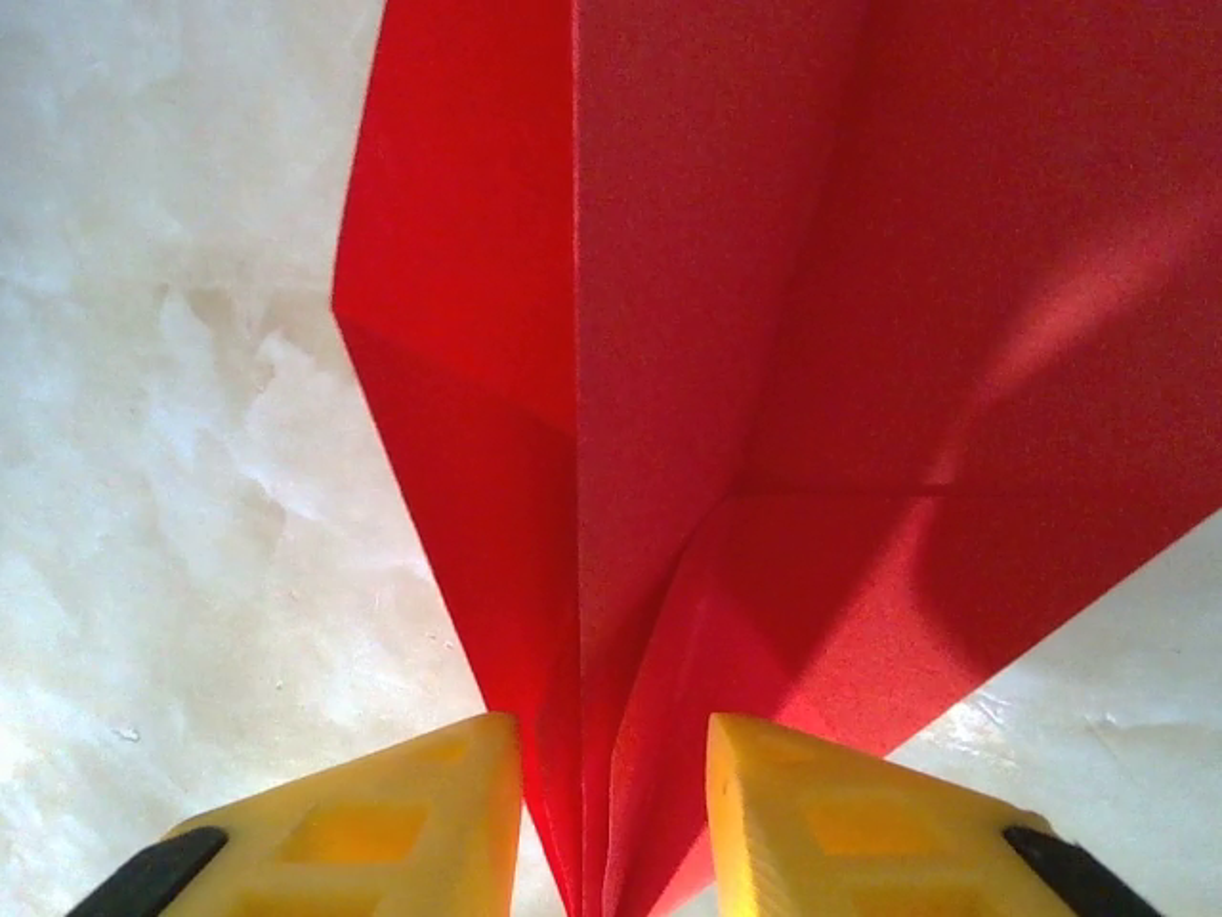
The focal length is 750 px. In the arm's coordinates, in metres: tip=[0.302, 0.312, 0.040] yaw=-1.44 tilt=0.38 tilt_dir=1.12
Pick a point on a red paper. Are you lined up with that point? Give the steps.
Red paper: at (783, 333)
Going straight down, the gripper lands at: (634, 716)
Gap right in the image ≈ 0.016 m
Gap up in the image ≈ 0.050 m
Image right, in the arm's axes = (cos(yaw), sin(yaw)) = (cos(-1.44), sin(-1.44)) = (0.130, -0.991)
Image up, in the arm's axes = (-sin(yaw), cos(yaw)) = (0.991, 0.130)
Move = gap right · image right + gap up · image up = 0.016 · (0.130, -0.991) + 0.050 · (0.991, 0.130) = (0.052, -0.009) m
Target = tip + move = (0.302, 0.312) + (0.052, -0.009) = (0.354, 0.303) m
Length of the move = √(0.052² + (-0.009)²) = 0.053 m
Lined up (within 0.02 m)? 0.053 ≥ 0.02, so no
